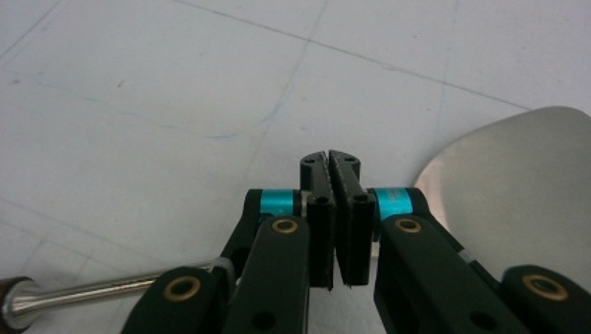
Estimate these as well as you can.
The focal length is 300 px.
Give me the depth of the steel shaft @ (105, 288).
0.105 m

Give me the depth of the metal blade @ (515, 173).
0.134 m

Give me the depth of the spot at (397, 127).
0.140 m

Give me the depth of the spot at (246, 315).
0.046 m

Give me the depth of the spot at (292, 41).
0.157 m

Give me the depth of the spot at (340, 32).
0.162 m

